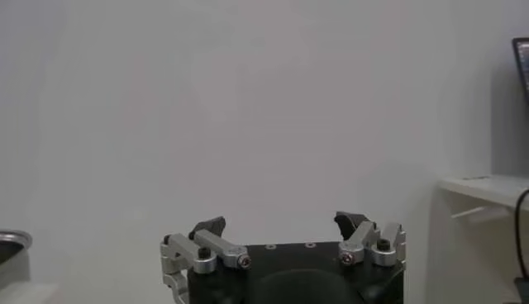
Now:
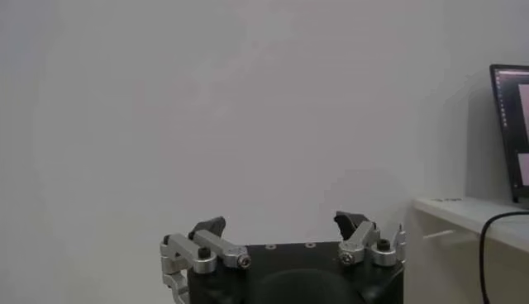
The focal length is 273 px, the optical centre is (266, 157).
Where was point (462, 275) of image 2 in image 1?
[493, 252]
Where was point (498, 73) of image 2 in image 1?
[520, 46]
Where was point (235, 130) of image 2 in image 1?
[259, 123]
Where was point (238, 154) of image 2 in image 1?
[264, 146]
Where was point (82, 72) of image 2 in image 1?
[110, 78]
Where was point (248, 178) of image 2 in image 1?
[275, 169]
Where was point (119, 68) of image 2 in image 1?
[144, 72]
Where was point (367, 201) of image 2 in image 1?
[393, 185]
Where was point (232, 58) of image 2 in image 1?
[252, 53]
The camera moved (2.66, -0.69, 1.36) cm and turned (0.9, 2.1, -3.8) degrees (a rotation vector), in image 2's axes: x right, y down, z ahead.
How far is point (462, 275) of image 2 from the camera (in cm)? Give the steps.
Same point in image 1: (493, 252)
Lens distortion: small
Corrected for the turn = (493, 252) rotated by (-0.9, -2.1, 3.8) degrees = (471, 268)
Disparity in x = 471 - 462 = 9 px, too small to triangulate
Estimated depth ≈ 48.3 cm
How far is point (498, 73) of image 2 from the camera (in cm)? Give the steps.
Same point in image 1: (520, 46)
Lens distortion: small
Corrected for the turn = (520, 46) rotated by (-0.9, -2.1, 3.8) degrees = (507, 71)
Disparity in x = 507 - 498 = 9 px, too small to triangulate
Estimated depth ≈ 45.3 cm
